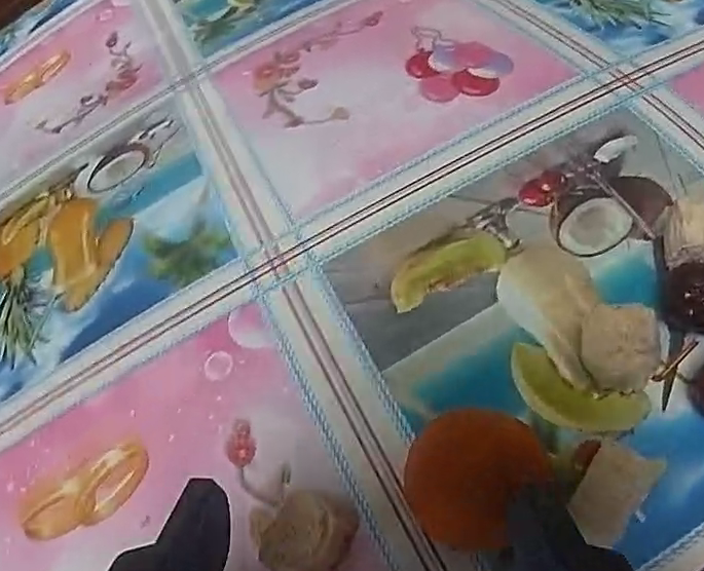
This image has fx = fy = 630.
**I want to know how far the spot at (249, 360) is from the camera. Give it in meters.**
approximately 0.192 metres

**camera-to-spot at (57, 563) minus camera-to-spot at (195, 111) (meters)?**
approximately -0.116 metres

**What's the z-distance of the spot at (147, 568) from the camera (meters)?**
approximately 0.085 metres

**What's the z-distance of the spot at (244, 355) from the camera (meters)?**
approximately 0.194 metres

